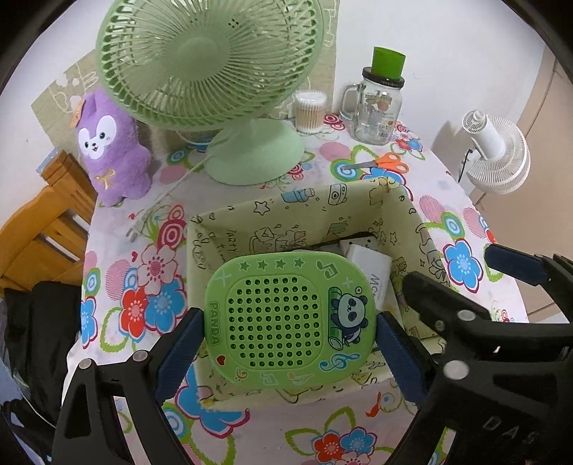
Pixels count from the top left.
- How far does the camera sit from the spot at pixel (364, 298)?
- 0.110 meters
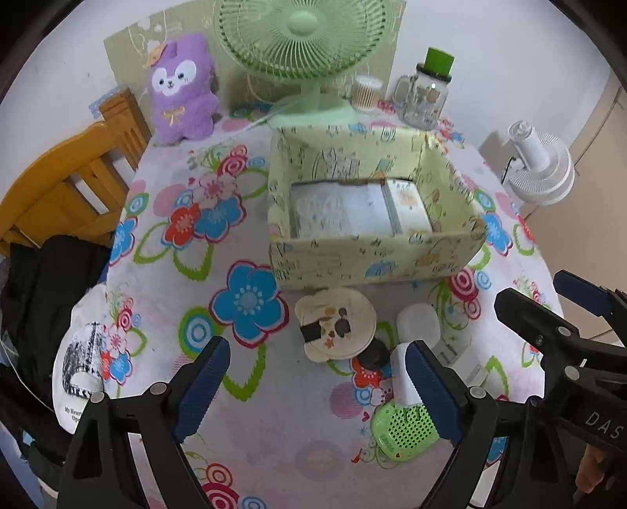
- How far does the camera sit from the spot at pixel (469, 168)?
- 0.373 meters
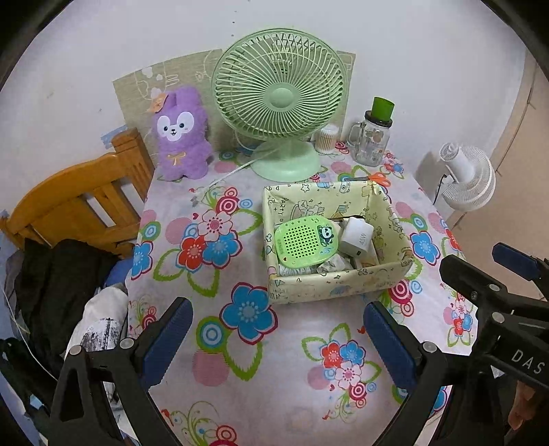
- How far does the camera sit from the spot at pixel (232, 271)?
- 0.344 meters
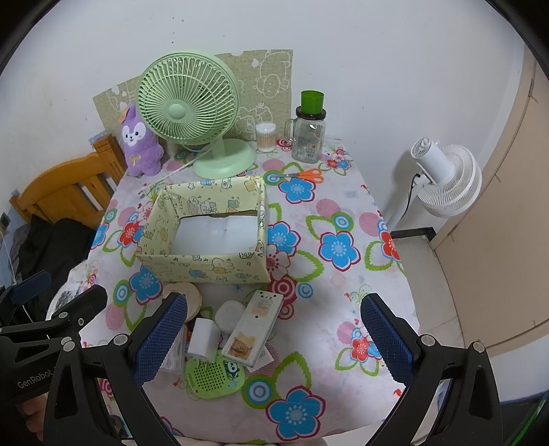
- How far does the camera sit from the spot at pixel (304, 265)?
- 0.371 meters
